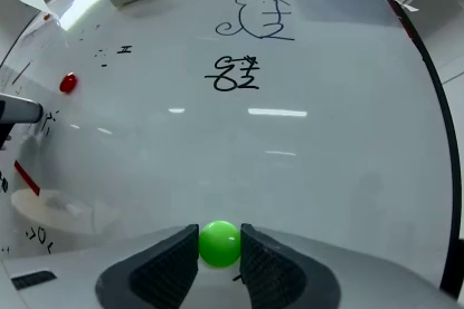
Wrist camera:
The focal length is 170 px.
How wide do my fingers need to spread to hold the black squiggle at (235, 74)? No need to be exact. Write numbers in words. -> four centimetres
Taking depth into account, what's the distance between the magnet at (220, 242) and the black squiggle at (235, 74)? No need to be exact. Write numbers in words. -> fourteen centimetres
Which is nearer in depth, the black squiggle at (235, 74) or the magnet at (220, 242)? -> the magnet
